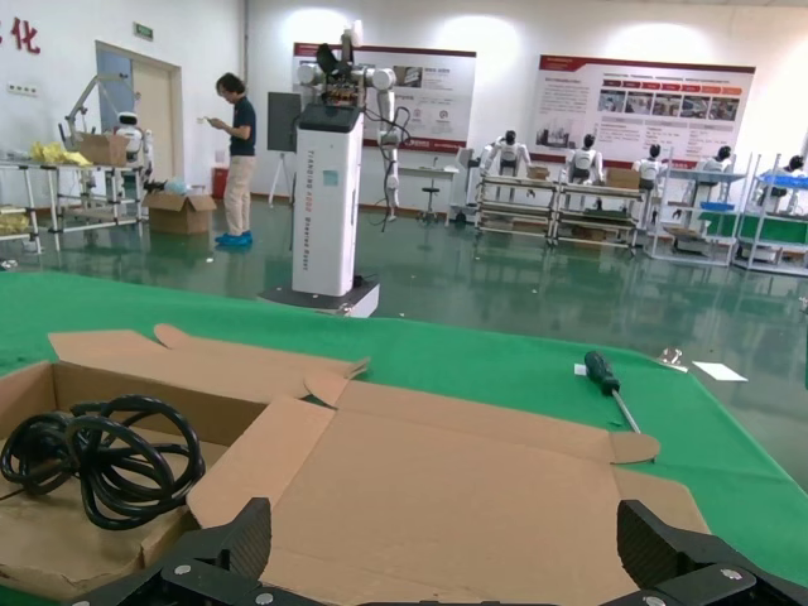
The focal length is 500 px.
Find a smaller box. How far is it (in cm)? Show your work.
Pixel: (619, 177)
Endpoints: (608, 176), (639, 180)
Apparent size = √((639 − 608)² + (180 − 176)²) = 31 px
True size ≈ 35.9 cm
Distance = focal length × true size / apparent size = 500 × 35.9 / 31 = 579.0 cm
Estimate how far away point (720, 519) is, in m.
0.421
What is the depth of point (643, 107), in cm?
605.2
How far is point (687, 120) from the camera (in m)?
5.987
